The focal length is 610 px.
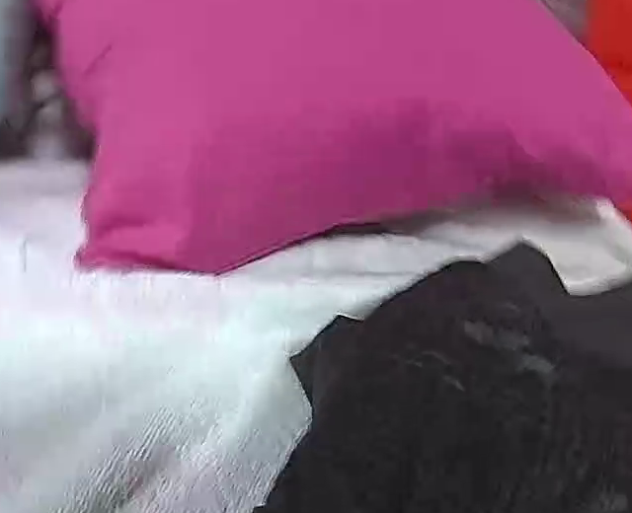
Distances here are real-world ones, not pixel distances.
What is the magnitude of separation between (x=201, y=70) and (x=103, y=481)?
24.2 cm

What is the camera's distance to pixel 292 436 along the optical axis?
24.0cm

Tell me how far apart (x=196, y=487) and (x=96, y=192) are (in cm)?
20.6

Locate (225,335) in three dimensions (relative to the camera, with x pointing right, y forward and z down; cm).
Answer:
(-4.3, 28.2, 3.8)

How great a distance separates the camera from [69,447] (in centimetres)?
20.7

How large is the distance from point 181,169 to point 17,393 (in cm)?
15.4

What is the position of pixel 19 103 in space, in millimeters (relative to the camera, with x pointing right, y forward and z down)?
(-193, 377, -116)

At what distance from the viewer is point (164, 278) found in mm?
311

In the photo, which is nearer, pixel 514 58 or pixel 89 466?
pixel 89 466

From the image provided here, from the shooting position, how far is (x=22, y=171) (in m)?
0.399

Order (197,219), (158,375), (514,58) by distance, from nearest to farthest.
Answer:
1. (158,375)
2. (197,219)
3. (514,58)

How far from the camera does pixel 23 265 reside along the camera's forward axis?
11.89 inches

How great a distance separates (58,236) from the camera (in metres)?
0.332

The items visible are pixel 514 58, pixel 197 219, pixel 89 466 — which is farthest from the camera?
pixel 514 58

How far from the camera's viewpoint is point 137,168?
0.333m

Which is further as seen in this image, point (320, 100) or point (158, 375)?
point (320, 100)

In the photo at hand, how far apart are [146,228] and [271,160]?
0.079m

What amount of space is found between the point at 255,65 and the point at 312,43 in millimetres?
39

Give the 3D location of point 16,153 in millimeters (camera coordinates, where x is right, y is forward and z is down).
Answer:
(-216, 414, -87)

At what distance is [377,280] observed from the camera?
355 mm

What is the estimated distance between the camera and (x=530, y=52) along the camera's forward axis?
1.320 feet

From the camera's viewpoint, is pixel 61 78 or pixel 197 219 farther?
pixel 61 78

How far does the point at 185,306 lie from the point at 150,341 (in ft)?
0.105
